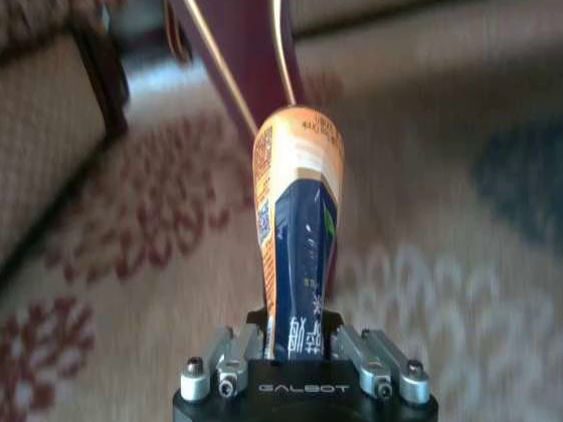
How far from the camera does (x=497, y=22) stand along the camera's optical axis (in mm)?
1108

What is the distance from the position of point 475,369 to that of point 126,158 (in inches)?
33.64

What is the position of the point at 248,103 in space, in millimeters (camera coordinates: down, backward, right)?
(-73, -295, -29)

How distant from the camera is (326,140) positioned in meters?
0.196

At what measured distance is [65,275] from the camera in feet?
1.837

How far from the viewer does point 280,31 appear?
10.86 inches

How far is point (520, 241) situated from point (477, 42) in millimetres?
772

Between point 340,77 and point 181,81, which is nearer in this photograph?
point 340,77

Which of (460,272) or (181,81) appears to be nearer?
(460,272)

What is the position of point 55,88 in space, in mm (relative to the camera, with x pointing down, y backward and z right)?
(-201, -705, -494)

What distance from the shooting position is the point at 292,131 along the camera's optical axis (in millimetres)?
196

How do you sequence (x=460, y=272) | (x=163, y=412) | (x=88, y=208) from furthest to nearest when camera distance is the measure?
1. (x=88, y=208)
2. (x=460, y=272)
3. (x=163, y=412)

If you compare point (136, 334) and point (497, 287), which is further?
point (136, 334)

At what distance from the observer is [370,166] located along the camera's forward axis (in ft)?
2.053

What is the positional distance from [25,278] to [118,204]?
0.643 ft

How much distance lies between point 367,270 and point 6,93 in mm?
652

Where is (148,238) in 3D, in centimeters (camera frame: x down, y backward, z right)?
(3.8, -59.3, -24.4)

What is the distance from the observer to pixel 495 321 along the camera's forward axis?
36.0 centimetres

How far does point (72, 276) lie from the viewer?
1.816 feet

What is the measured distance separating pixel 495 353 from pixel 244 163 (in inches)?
21.03

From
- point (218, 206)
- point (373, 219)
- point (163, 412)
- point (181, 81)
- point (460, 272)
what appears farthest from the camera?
point (181, 81)

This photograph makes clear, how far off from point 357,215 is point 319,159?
0.354m

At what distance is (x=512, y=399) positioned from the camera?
11.90 inches
